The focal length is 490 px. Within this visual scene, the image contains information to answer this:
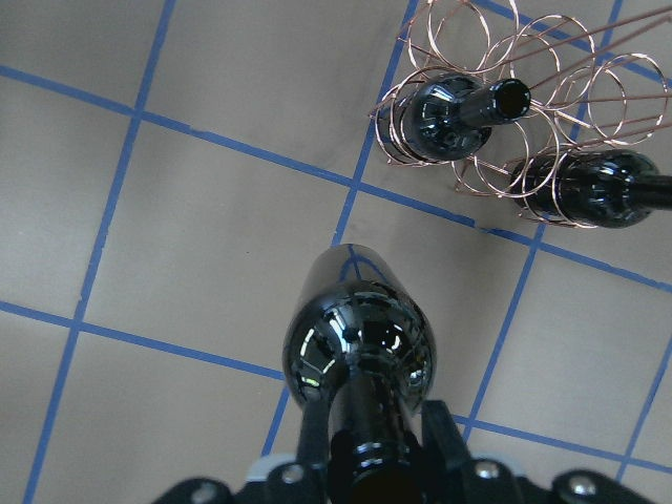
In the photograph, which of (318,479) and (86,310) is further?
(86,310)

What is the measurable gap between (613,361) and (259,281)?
474 mm

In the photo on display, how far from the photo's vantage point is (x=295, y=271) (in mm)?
560

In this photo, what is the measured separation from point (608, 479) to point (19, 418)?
614 mm

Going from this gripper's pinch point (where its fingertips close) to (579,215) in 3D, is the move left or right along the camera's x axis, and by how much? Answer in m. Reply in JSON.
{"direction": "right", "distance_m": 0.211}

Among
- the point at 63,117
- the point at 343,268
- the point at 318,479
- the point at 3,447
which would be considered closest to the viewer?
the point at 318,479

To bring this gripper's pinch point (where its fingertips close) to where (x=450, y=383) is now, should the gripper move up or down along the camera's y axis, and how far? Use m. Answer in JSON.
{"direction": "down", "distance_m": 0.109}

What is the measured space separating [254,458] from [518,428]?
0.338 meters

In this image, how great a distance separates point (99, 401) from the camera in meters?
0.546

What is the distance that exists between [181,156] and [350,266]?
0.327 metres

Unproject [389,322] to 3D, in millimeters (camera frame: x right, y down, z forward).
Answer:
(20, 32, 211)

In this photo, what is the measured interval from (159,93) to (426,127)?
0.969 ft

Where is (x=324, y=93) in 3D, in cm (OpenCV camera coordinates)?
(-1.9, -17.2, 53.8)

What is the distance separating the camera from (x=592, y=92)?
586 mm

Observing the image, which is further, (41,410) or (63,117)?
(41,410)

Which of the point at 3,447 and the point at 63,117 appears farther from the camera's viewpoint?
the point at 3,447

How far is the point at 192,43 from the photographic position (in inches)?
20.11

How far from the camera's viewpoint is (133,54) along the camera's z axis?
1.652ft

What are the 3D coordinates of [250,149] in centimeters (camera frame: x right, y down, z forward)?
(-10.1, -10.9, 53.4)

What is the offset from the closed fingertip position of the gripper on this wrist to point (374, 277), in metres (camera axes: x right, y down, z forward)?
(0.006, -0.045, 0.088)

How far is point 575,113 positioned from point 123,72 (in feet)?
1.699

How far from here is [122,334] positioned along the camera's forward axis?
1.771 feet

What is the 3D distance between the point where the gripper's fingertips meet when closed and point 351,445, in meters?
0.027

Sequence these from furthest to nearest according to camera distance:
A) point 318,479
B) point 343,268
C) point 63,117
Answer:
point 63,117 > point 343,268 > point 318,479

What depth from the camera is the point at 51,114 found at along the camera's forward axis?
50.0cm

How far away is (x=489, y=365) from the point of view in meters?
0.613

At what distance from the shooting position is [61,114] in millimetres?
501
